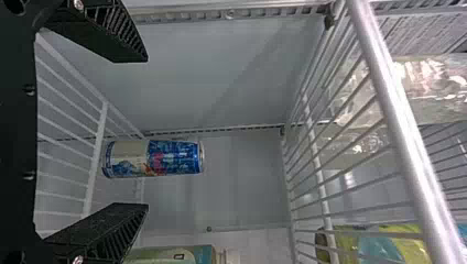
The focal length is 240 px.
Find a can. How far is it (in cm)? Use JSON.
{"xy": [134, 158], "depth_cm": 31.3}
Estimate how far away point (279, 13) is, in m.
0.225
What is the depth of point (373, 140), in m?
0.312
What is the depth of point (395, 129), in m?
0.133
